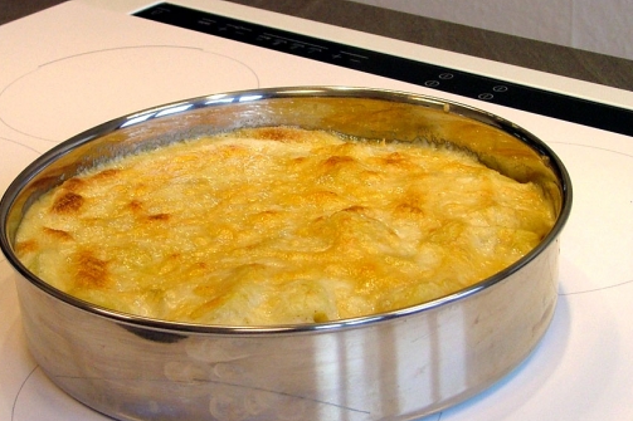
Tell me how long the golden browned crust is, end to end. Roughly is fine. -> Around 0.27 metres long.
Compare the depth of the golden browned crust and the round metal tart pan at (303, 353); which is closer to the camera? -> The round metal tart pan is in front.
